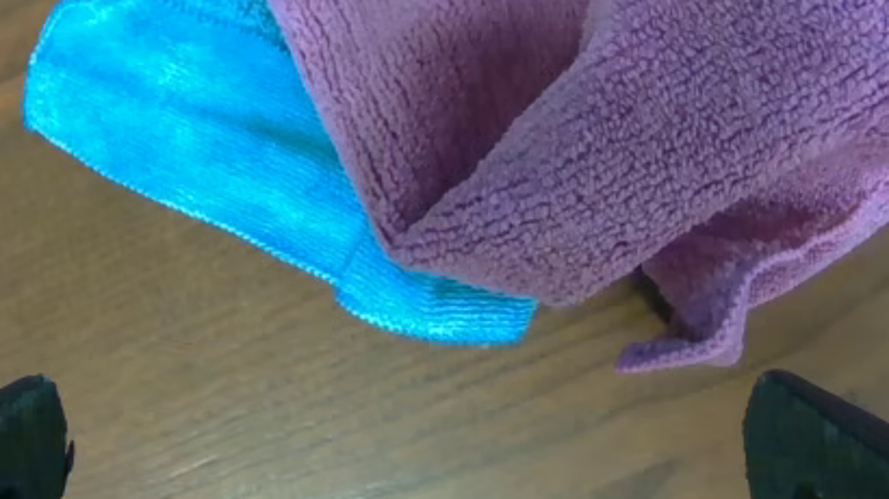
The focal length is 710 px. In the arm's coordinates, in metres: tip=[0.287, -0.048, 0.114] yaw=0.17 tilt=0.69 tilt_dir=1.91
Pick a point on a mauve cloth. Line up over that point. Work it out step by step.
Mauve cloth: at (664, 77)
Going straight down, the gripper lands at: (450, 388)
Gap right in the image ≈ 0.050 m
Gap up in the image ≈ 0.066 m
Image right, in the arm's axes = (cos(yaw), sin(yaw)) = (cos(0.17), sin(0.17)) = (0.986, 0.169)
Image up, in the arm's axes = (-sin(yaw), cos(yaw)) = (-0.169, 0.986)
Move = gap right * image right + gap up * image up = 0.050 * (0.986, 0.169) + 0.066 * (-0.169, 0.986) = (0.038, 0.074) m
New position = tip + move = (0.287, -0.048) + (0.038, 0.074) = (0.325, 0.026) m
Distance to move = sqrt(0.038^2 + 0.074^2) = 0.083 m
Lined up already (within 0.02 m)? 0.083 >= 0.02, so no
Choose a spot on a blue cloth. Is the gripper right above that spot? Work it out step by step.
Blue cloth: at (168, 98)
Going straight down, the gripper lands at: (450, 388)
Gap right in the image ≈ -0.095 m
Gap up in the image ≈ 0.095 m
Image right, in the arm's axes = (cos(yaw), sin(yaw)) = (cos(0.17), sin(0.17)) = (0.986, 0.169)
Image up, in the arm's axes = (-sin(yaw), cos(yaw)) = (-0.169, 0.986)
Move = gap right * image right + gap up * image up = -0.095 * (0.986, 0.169) + 0.095 * (-0.169, 0.986) = (-0.110, 0.078) m
New position = tip + move = (0.287, -0.048) + (-0.110, 0.078) = (0.177, 0.030) m
Distance to move = sqrt((-0.110)^2 + 0.078^2) = 0.135 m
Lined up (within 0.02 m)? 0.135 >= 0.02, so no
